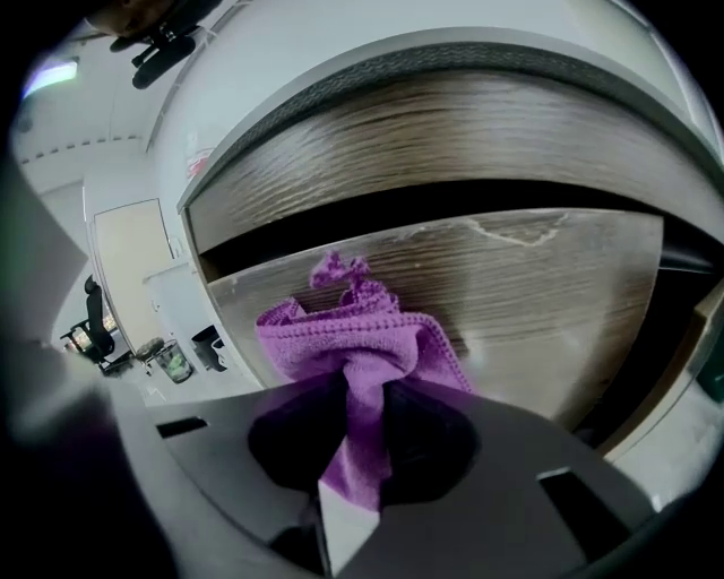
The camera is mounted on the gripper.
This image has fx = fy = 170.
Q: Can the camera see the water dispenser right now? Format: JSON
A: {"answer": false}
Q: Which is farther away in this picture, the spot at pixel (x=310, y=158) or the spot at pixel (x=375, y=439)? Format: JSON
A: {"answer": "spot at pixel (x=375, y=439)"}
